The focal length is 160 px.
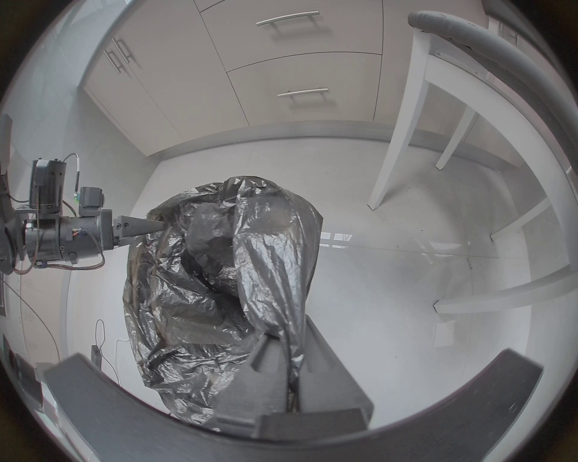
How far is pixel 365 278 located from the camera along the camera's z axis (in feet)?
1.166

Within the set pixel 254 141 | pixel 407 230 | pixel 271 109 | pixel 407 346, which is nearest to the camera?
pixel 407 346

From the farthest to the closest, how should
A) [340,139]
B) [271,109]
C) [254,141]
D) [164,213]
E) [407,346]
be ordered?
[254,141], [340,139], [271,109], [407,346], [164,213]

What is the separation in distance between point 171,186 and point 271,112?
609 millimetres

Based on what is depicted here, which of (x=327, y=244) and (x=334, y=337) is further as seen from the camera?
(x=327, y=244)

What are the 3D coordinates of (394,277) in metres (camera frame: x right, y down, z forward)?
(0.270, 0.118, 0.339)

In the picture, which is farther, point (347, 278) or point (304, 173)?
point (304, 173)

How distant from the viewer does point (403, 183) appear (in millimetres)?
433

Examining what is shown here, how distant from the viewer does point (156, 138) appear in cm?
58.9

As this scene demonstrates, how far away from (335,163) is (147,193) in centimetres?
103.2

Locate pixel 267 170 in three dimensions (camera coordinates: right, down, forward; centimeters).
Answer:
(-7.9, -22.9, 56.1)

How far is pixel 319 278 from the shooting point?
14.93 inches

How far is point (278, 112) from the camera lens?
0.463 m

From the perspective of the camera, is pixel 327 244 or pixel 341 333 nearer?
pixel 341 333

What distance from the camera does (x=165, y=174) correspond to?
0.743 meters

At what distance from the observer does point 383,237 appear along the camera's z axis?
1.261 feet

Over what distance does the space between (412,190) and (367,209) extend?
0.603 feet

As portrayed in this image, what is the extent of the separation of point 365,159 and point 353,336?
0.553 meters

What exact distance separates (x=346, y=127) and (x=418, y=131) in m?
0.271

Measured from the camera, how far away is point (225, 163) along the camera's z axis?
0.635 metres

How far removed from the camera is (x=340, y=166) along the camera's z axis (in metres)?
0.503

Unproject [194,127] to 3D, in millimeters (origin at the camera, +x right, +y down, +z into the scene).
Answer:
(-412, -453, 540)

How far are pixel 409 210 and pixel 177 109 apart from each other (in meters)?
0.930
